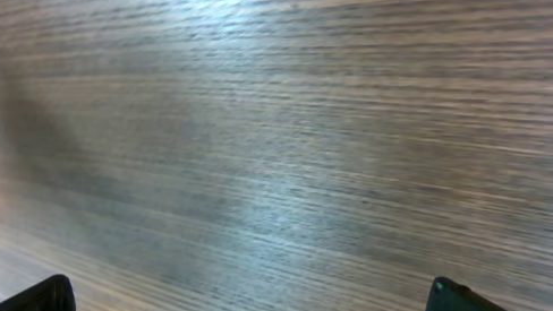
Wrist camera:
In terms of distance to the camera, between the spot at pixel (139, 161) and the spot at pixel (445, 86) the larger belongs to the spot at pixel (139, 161).
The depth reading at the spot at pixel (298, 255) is 144 mm.
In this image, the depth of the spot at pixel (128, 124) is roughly 157 mm.
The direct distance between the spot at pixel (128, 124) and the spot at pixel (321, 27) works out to 96 mm.
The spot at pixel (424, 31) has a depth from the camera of 96 mm.
